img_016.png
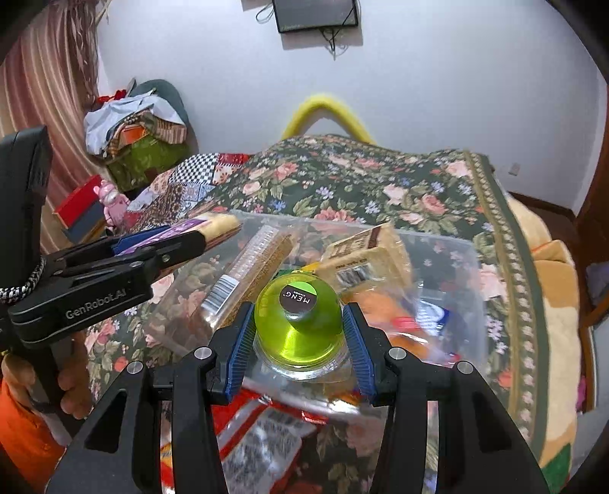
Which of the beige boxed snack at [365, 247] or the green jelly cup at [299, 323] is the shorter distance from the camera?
the green jelly cup
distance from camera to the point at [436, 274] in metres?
0.210 m
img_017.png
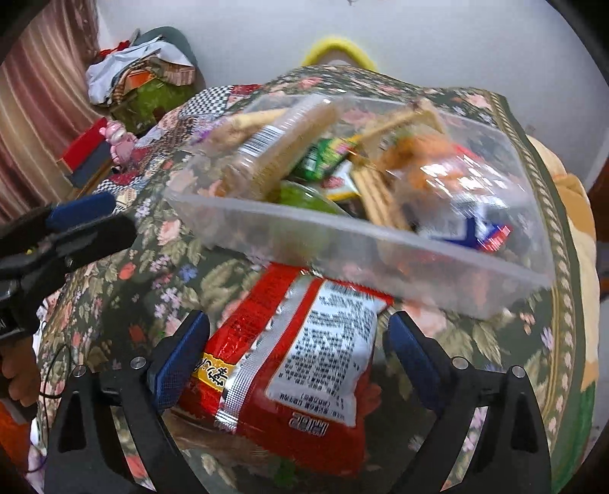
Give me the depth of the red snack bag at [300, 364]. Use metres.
0.096 m
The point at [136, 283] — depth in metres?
0.207 m
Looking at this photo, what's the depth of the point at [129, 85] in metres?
0.802 m
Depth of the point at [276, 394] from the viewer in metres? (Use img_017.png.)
0.083 m
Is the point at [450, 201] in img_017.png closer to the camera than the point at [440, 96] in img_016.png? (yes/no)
yes
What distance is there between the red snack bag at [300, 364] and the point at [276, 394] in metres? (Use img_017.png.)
0.018 m
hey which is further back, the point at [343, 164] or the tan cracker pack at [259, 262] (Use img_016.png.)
the point at [343, 164]
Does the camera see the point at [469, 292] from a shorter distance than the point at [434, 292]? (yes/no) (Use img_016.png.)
yes
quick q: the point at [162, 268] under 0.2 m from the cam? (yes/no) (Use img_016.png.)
yes
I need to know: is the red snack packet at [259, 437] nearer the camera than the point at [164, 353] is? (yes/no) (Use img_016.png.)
yes
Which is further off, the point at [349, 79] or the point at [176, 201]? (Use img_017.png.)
the point at [349, 79]
